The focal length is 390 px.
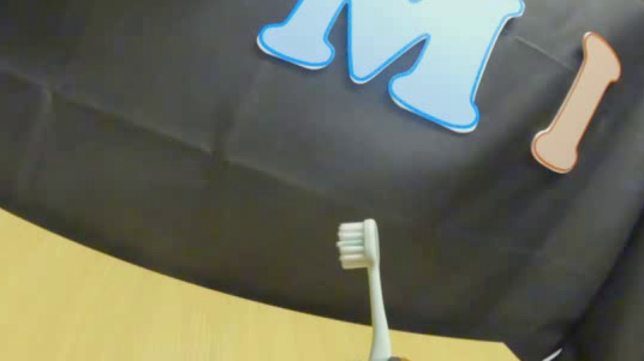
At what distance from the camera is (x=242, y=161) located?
65.4cm

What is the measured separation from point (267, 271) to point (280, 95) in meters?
0.370

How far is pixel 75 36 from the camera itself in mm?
522

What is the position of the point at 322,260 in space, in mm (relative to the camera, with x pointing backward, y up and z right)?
(-720, -174, -1)

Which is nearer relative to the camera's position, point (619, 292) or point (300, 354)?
point (300, 354)

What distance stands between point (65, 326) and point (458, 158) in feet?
2.289

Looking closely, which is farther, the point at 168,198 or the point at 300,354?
the point at 168,198

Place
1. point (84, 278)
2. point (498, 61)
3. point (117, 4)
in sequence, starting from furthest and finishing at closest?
point (498, 61), point (117, 4), point (84, 278)

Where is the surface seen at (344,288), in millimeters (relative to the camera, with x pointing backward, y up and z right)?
(-737, -244, 41)

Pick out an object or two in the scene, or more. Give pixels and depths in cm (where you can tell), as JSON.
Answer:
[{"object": "wooden tabletop", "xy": [1, 348]}, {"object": "toothbrush", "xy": [381, 338], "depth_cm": 13.9}]

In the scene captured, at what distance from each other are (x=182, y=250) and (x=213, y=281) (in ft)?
0.304

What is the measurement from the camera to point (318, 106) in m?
0.655

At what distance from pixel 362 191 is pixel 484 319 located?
1.580 ft

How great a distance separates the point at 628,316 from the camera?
0.674 m

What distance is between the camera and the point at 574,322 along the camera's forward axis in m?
0.837

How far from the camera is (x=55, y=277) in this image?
39.0cm

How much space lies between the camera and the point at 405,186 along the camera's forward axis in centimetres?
69.9

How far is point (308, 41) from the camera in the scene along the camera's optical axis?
0.626m
